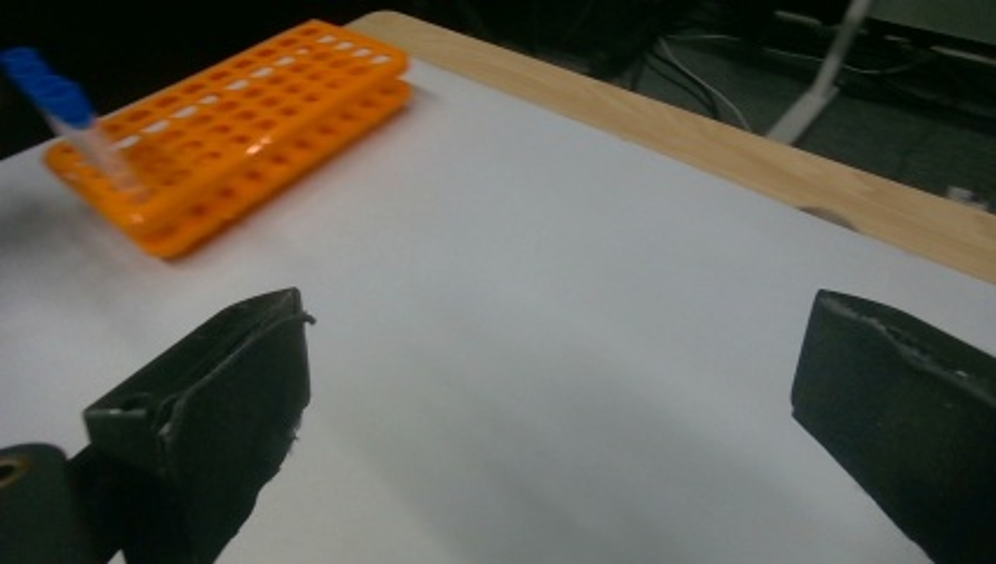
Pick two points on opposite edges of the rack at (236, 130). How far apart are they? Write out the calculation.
Real span ≈ 23.9 cm
Edges: (99, 211), (393, 48)
Span in pixels = √((393 − 99)² + (211 − 48)²) = 336 px
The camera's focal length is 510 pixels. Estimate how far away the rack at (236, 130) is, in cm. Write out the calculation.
Distance from the camera = focal length × real span ÷ span in pixels = 510 × 23.9 ÷ 336 = 36.3 cm
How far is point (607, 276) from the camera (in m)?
0.311
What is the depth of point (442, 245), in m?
0.335
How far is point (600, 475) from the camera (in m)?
0.235
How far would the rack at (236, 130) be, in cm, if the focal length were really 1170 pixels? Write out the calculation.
Distance from the camera = focal length × real span ÷ span in pixels = 1170 × 23.9 ÷ 336 = 83.2 cm
